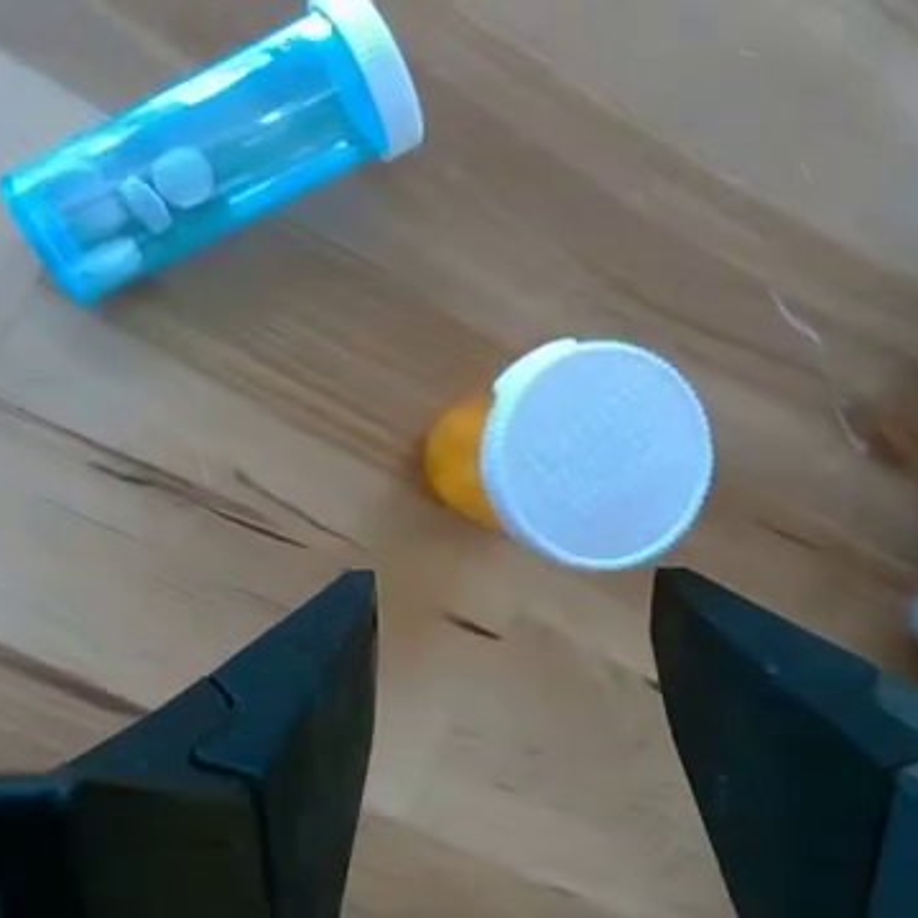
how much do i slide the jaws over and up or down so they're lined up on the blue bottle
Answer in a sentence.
Getting the TCP in line with the blue bottle takes 48 mm to the left and 55 mm up.
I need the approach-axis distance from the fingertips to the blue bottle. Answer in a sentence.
Ignoring sideways offset, the blue bottle is ahead of the fingertips along the gripper's axis by 41 mm.
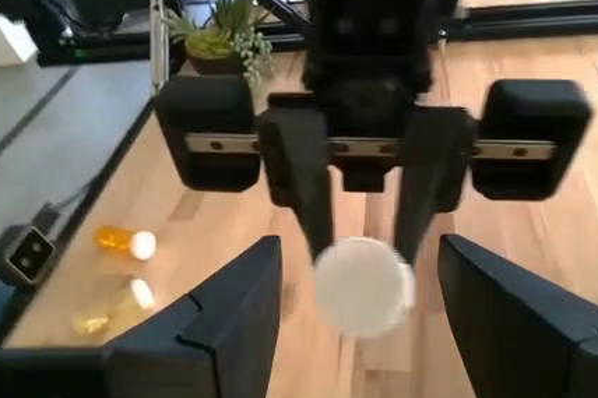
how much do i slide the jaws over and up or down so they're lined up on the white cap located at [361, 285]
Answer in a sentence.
Getting the TCP in line with the white cap located at [361, 285] takes 1 mm to the left and 16 mm down.
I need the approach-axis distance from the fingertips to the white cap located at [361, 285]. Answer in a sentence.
Ignoring sideways offset, the white cap located at [361, 285] is ahead of the fingertips along the gripper's axis by 9 mm.
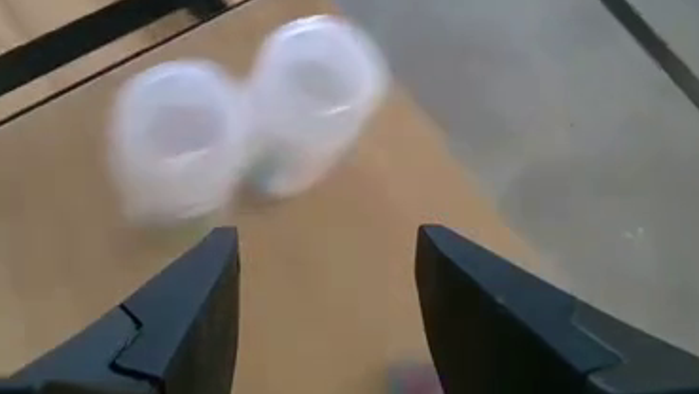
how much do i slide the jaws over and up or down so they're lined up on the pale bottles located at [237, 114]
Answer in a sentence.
Getting the TCP in line with the pale bottles takes 20 mm to the left and 11 mm up.
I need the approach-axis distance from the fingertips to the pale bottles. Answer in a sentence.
Ignoring sideways offset, the pale bottles are ahead of the fingertips along the gripper's axis by 43 mm.
